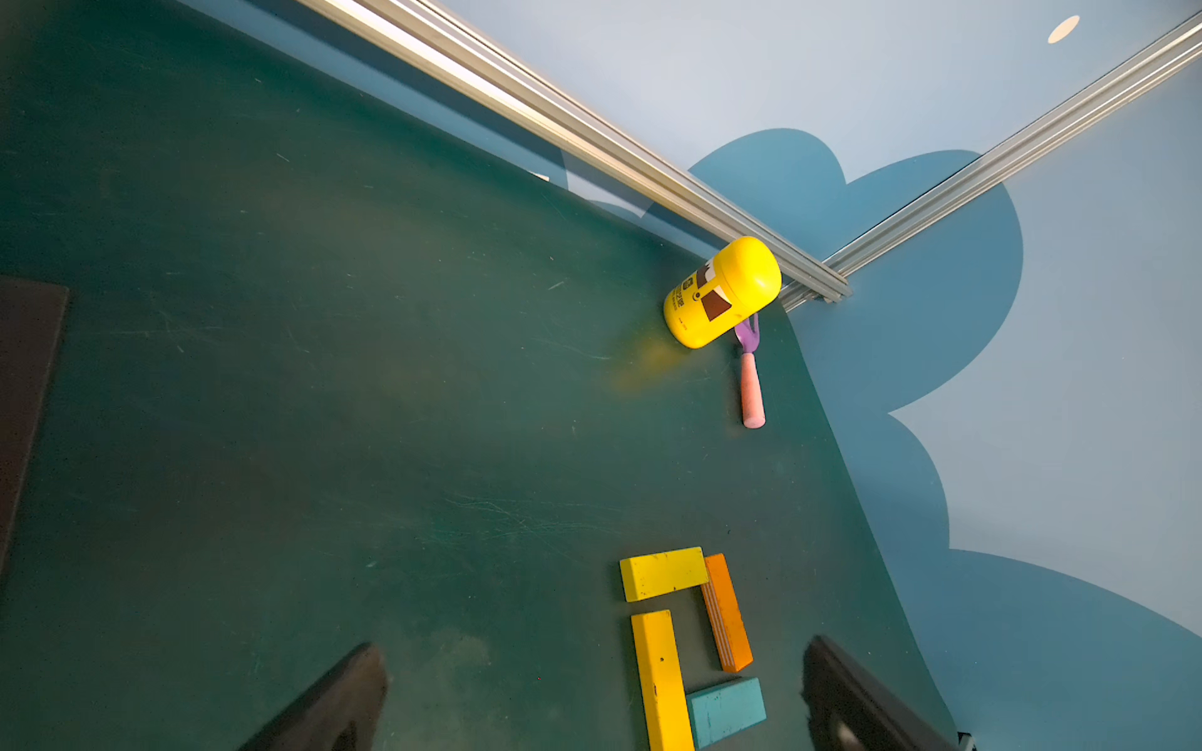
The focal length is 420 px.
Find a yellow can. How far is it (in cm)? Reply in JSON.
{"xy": [732, 285], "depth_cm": 41.3}
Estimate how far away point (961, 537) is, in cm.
59.2
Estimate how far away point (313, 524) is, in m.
0.208
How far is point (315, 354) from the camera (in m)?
0.236
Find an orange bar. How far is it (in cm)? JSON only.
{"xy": [732, 643], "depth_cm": 34.8}
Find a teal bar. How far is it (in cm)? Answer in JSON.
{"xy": [724, 708], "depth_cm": 31.7}
